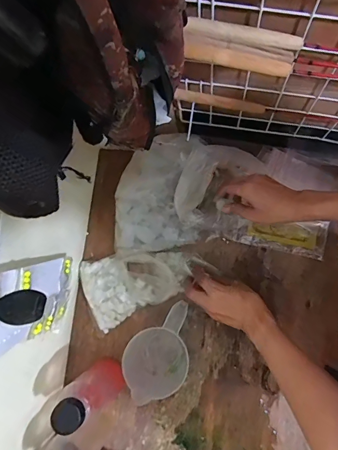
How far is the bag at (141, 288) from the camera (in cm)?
64.8
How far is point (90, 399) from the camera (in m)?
0.515
